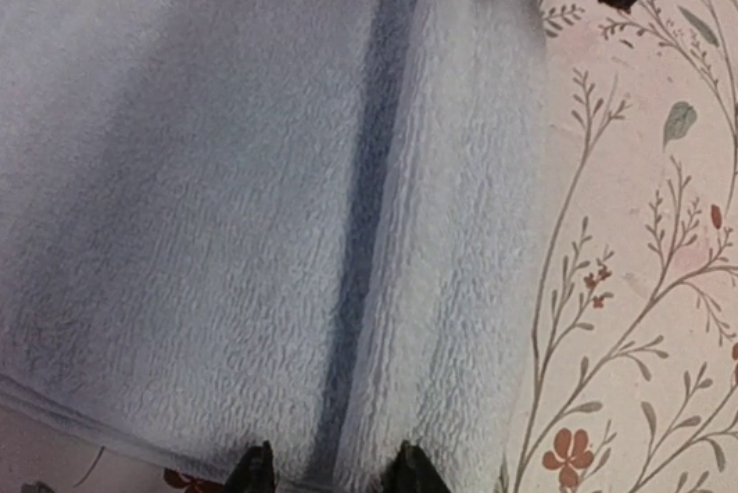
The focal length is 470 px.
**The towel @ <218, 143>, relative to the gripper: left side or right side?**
Left, no doubt.

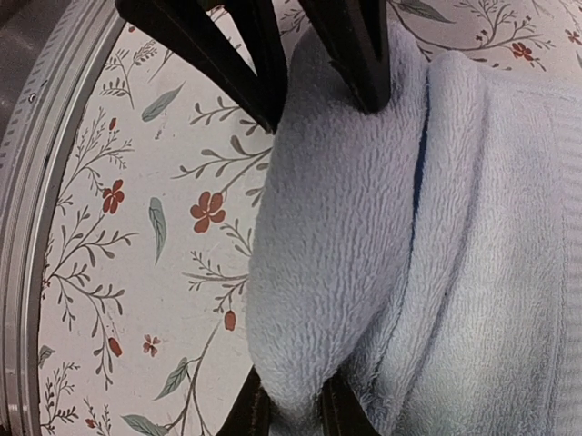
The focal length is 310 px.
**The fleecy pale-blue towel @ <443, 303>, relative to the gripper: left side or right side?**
Right, no doubt.

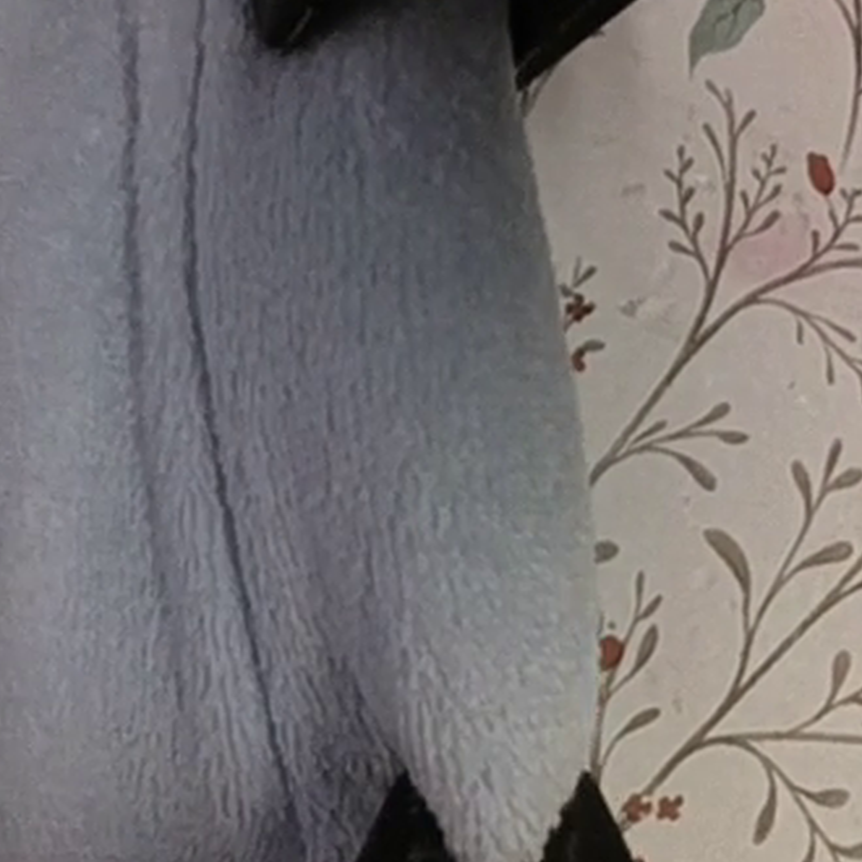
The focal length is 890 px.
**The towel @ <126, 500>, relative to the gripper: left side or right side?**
Left, no doubt.

